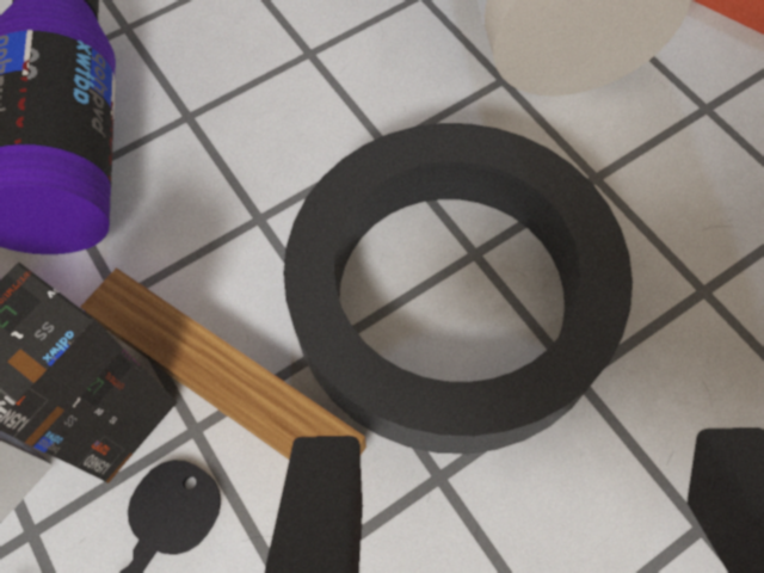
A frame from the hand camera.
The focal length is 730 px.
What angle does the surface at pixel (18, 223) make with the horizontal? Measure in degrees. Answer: 90
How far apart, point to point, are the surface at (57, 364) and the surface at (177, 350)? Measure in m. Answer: 0.06
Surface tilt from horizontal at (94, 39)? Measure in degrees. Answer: 64
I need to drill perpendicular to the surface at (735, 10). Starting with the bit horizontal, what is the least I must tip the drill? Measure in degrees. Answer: 1
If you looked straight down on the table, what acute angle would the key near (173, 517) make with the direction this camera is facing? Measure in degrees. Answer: 33
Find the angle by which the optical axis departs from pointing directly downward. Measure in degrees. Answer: 25
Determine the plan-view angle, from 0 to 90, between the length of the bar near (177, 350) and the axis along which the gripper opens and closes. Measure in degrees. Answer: 35
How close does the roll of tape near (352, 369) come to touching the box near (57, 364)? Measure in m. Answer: 0.04
